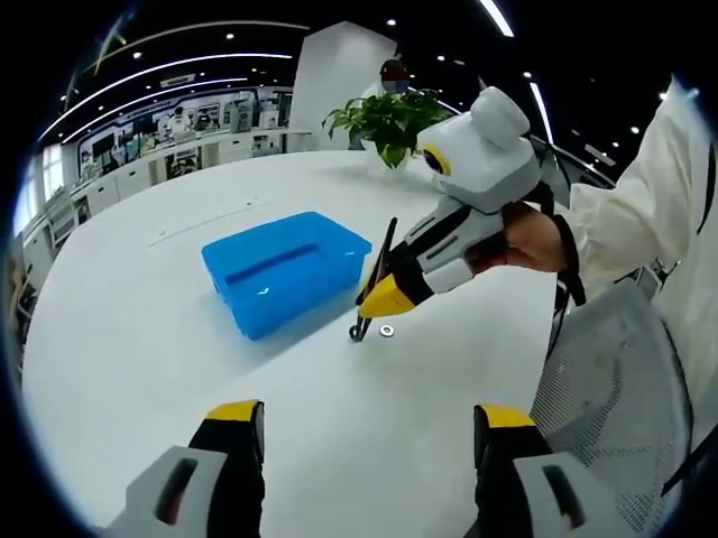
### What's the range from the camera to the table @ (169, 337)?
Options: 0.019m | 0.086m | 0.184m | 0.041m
0.184m

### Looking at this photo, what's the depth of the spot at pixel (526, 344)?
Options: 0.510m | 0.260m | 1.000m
0.260m

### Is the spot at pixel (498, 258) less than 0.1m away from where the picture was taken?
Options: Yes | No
No

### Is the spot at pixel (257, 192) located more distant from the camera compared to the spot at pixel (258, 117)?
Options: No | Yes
No

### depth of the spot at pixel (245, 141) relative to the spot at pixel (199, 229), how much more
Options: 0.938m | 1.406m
1.406m

